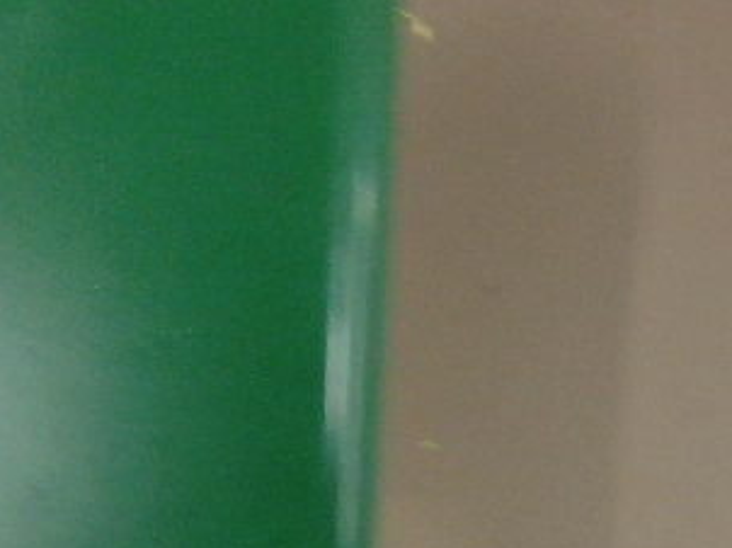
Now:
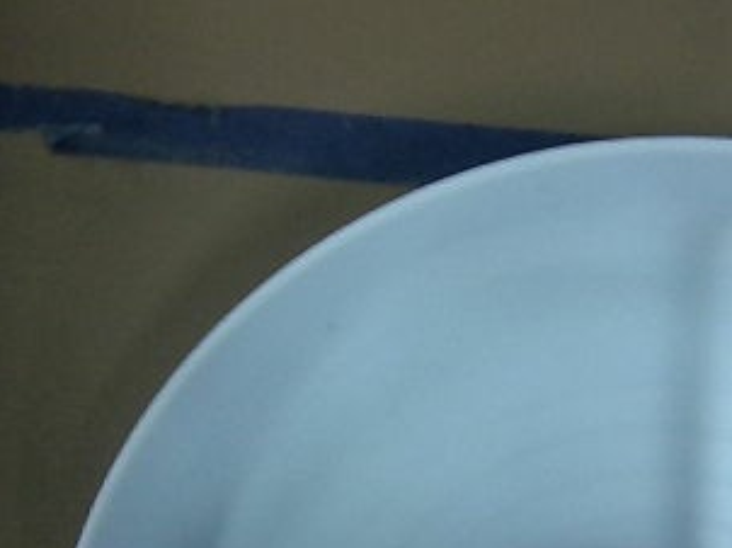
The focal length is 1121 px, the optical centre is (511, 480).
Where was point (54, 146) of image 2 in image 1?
out of view
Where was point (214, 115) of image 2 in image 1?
out of view
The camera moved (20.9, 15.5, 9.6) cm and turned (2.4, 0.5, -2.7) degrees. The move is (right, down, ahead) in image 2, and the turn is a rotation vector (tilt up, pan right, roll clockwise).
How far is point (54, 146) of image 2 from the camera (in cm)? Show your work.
Same point in image 1: out of view, so can't triangulate
Estimated depth ≈ 18.4 cm
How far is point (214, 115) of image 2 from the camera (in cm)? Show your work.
Same point in image 1: out of view, so can't triangulate
Estimated depth ≈ 18.3 cm
